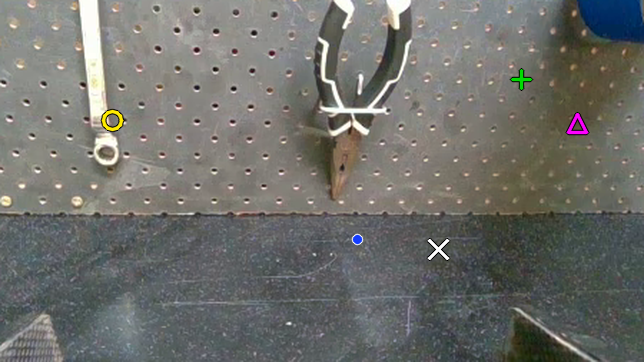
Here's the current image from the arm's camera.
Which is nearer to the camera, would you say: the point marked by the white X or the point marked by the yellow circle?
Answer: The point marked by the yellow circle
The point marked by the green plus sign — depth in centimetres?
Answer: 37 cm
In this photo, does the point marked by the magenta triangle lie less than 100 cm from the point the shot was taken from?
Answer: Yes
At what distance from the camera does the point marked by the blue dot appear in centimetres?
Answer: 36 cm
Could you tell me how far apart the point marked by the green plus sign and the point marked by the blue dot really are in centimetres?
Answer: 18 cm
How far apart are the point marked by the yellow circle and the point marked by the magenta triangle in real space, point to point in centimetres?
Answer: 37 cm
